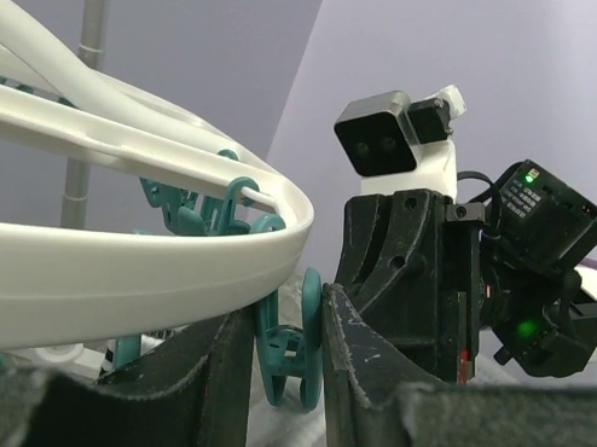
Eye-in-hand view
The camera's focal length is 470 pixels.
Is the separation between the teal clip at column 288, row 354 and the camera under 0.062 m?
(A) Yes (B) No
B
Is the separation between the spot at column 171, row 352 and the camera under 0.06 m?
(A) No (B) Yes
A
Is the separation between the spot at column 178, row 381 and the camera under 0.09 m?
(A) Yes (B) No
A
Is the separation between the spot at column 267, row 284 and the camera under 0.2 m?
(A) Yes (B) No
A
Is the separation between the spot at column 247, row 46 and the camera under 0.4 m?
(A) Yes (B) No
B
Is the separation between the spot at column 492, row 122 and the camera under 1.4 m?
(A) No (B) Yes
B
